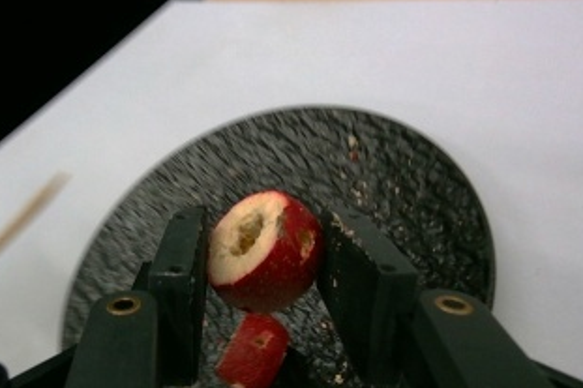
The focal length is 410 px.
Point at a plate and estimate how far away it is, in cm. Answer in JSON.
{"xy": [340, 156], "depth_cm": 22.0}
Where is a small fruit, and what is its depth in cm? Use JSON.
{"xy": [265, 238], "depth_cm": 8.7}
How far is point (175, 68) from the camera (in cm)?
42.2
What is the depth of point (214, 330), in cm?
19.2
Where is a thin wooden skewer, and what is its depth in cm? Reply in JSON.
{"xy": [51, 188], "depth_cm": 37.1}
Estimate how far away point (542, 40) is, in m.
0.23
